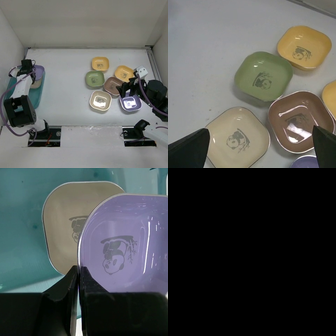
- How far forward along the approach axis does the brown plate near (300, 121) sit relative to the gripper's fingertips in cm? Roughly is fine.
- roughly 19 centimetres
- Operator question: is the brown plate near (300, 121) to the gripper's left in this view? (Y/N)
- N
